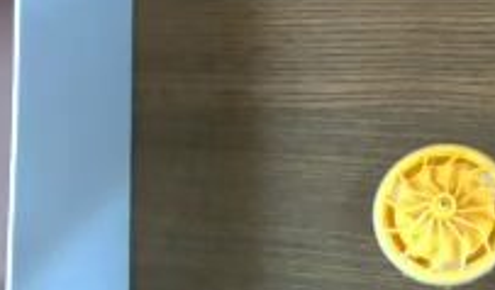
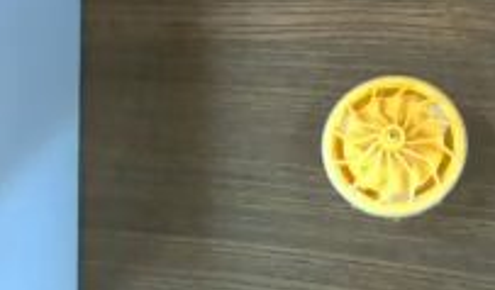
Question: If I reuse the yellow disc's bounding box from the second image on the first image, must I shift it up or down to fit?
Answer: down

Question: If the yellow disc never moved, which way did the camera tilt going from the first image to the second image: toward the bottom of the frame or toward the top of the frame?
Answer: toward the bottom of the frame

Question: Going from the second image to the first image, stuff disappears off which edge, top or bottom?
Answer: bottom

